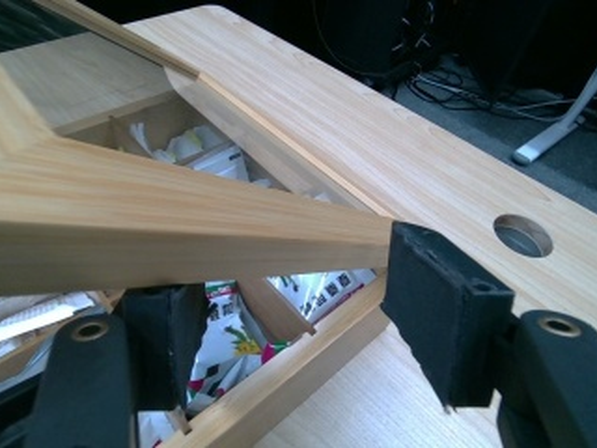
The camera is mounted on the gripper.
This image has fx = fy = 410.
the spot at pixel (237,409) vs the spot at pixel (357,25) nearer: The spot at pixel (237,409).
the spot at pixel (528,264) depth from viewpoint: 350 millimeters.
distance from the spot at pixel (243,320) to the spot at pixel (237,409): 61 millimeters.
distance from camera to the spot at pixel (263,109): 449 millimeters.
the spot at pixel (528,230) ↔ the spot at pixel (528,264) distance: 52 millimeters.
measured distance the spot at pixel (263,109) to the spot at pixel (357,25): 1314 millimeters.
